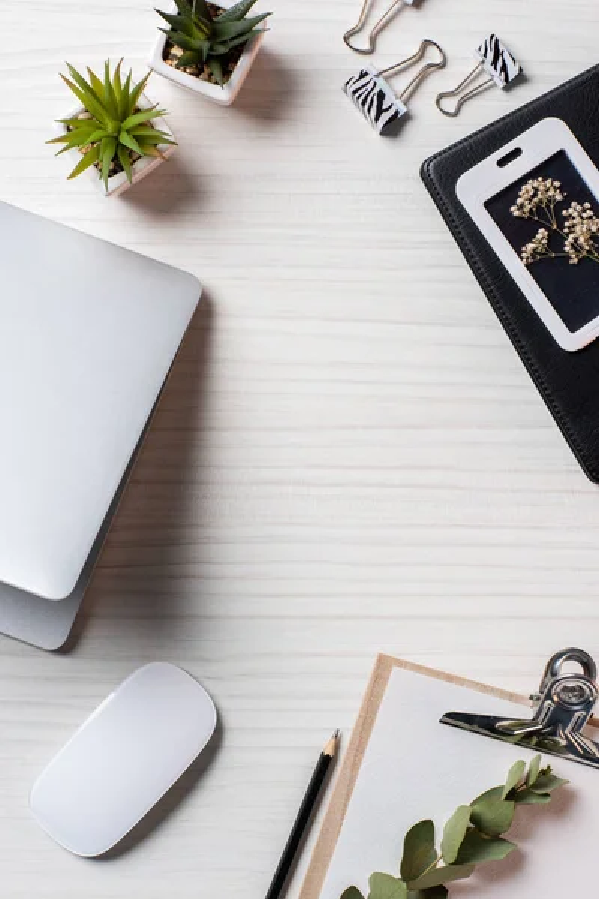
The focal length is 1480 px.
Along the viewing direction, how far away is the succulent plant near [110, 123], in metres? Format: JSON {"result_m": 0.741}
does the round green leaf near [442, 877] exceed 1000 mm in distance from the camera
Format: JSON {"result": false}
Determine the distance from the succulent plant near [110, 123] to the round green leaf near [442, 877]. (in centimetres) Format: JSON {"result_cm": 41.3}
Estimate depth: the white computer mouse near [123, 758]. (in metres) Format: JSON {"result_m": 0.762}
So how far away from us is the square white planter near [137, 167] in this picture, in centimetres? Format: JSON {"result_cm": 76.7}
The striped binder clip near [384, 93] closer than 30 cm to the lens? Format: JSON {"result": false}
